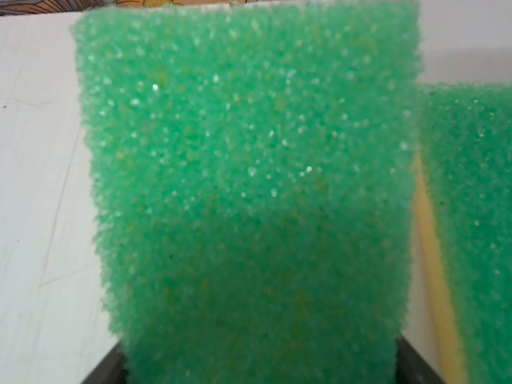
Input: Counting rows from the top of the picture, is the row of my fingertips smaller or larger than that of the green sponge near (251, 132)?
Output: Larger
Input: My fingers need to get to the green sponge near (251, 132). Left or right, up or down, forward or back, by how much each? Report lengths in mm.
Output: Left 3 mm / up 61 mm / back 3 mm
